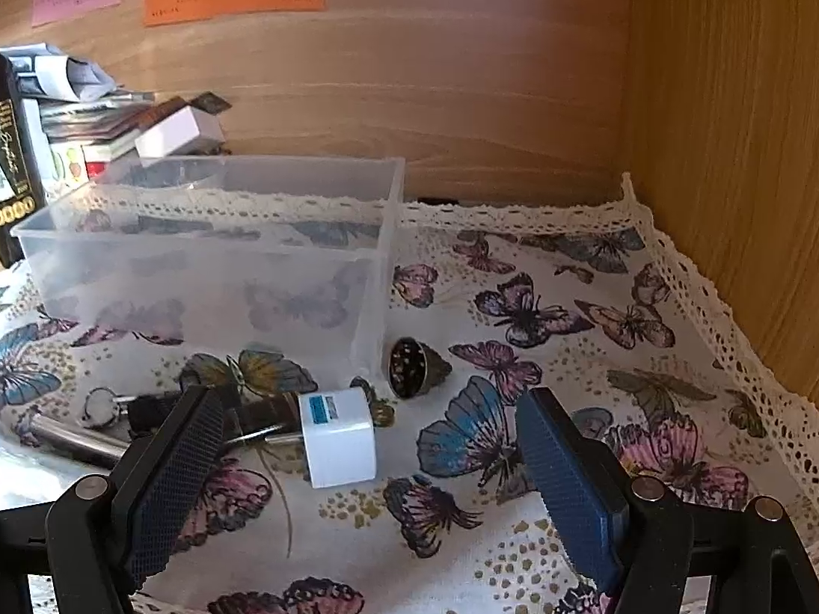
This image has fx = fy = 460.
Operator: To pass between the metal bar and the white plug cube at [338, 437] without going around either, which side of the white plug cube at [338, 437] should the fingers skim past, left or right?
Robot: left
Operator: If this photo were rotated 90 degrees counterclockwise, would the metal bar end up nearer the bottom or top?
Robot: bottom
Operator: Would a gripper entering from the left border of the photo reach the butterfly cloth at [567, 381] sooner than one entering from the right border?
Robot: no
